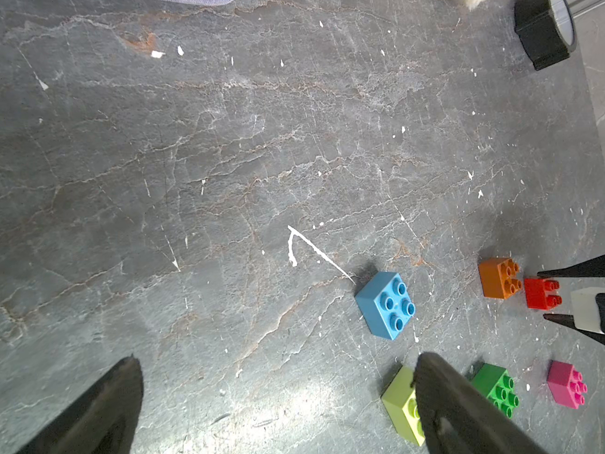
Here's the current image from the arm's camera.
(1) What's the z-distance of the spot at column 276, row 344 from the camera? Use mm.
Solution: 197 mm.
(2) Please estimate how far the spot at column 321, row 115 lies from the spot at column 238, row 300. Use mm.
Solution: Roughly 139 mm in a straight line.
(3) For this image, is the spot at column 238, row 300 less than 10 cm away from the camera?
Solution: no
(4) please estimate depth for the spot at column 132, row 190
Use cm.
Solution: Close to 15.4 cm.
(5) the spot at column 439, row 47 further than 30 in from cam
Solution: no
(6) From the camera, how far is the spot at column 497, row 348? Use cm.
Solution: It's roughly 34.7 cm from the lens.
